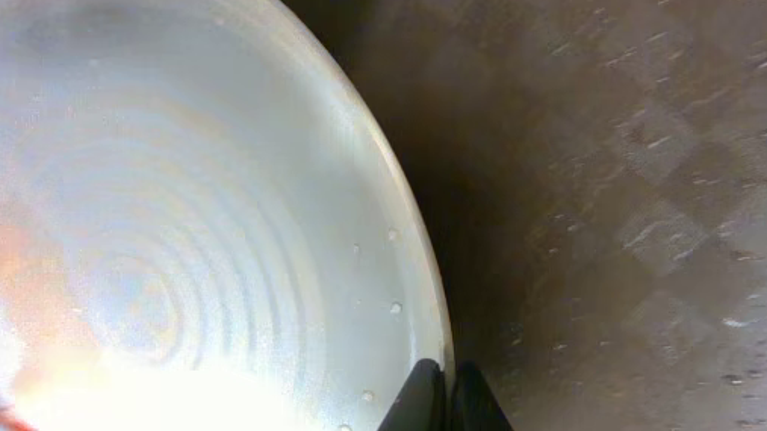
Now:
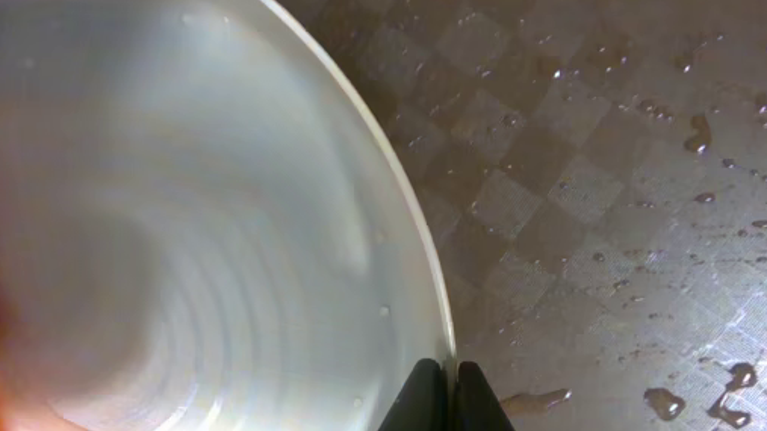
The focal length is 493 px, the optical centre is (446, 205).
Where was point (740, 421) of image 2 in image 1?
out of view
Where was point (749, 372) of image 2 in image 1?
out of view
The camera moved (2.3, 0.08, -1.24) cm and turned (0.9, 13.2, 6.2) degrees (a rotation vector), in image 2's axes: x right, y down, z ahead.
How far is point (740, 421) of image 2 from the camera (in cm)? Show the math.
Same point in image 1: out of view, so can't triangulate
Depth ~ 11.2 cm
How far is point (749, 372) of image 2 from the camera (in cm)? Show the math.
Same point in image 1: out of view, so can't triangulate
Depth ~ 11.1 cm
